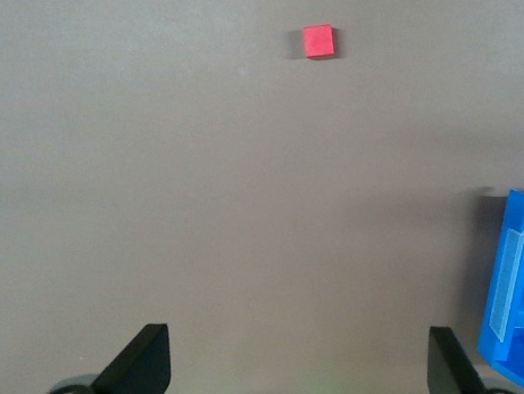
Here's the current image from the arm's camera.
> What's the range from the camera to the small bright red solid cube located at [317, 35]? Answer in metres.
~0.530 m
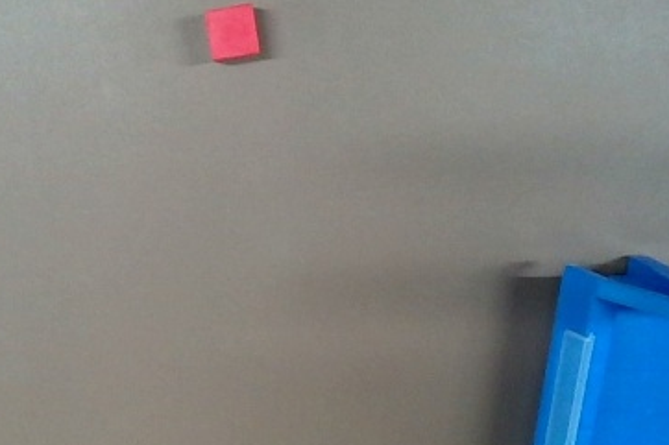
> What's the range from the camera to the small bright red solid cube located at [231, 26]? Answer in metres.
~0.510 m
